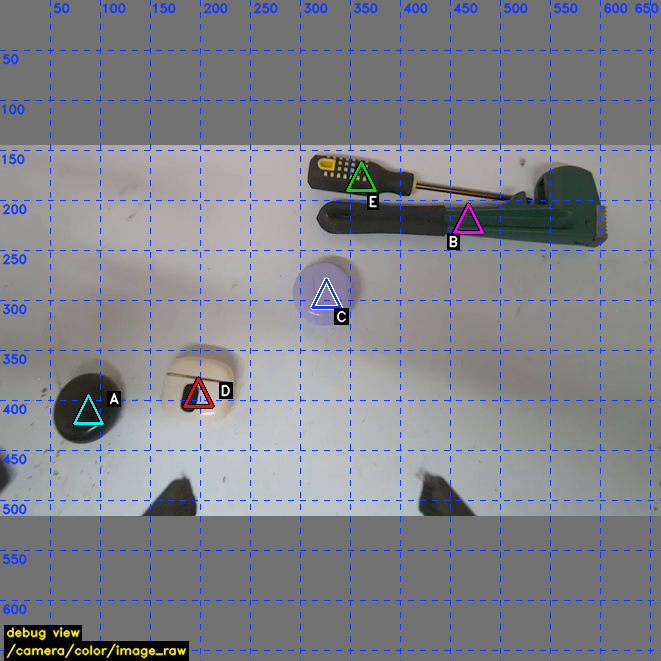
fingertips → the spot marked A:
242 mm.
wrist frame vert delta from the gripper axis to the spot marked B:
Up 9 mm.
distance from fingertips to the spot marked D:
184 mm.
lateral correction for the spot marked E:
Right.
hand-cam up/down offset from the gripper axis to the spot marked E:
Up 36 mm.
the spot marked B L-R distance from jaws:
Right 134 mm.
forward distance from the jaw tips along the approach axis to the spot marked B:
223 mm.
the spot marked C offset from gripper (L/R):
Right 18 mm.
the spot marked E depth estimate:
300 mm.
